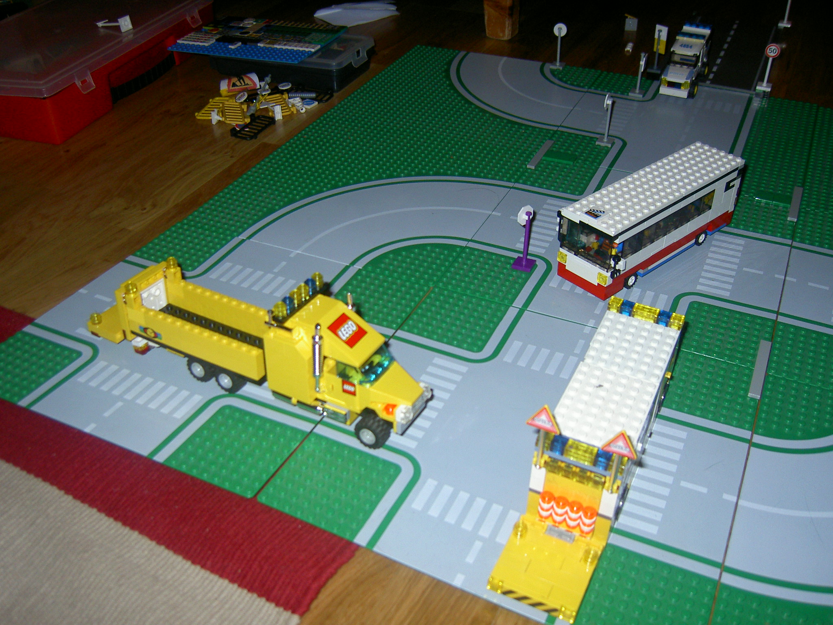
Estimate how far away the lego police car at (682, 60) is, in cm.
99.2
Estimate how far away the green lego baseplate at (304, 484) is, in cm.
50.5
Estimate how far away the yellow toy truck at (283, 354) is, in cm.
55.6
